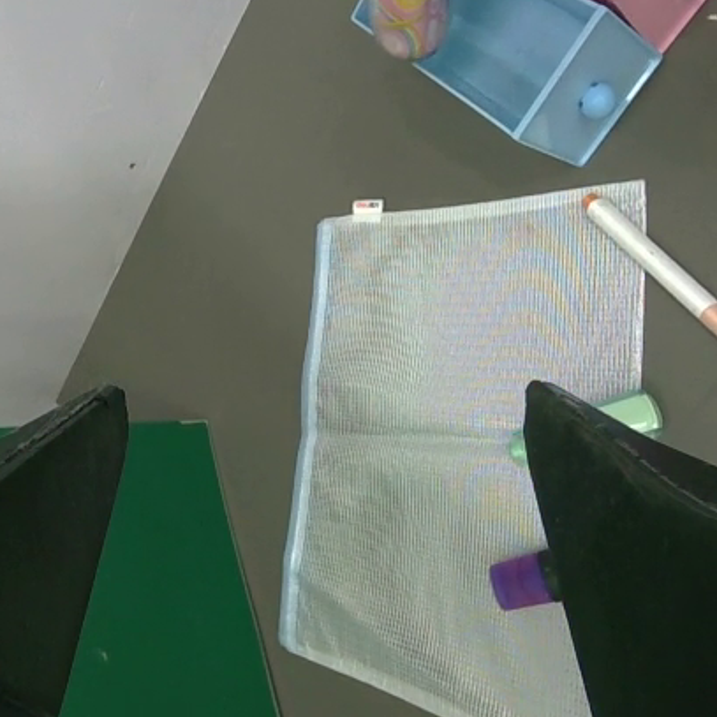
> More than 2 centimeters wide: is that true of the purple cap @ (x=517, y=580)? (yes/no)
yes
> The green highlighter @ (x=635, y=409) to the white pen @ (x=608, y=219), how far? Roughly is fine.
11 centimeters
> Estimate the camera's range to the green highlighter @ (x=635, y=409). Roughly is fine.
36 centimeters
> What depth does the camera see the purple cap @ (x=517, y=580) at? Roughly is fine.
39 centimeters
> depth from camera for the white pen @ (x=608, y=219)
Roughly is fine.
39 centimeters
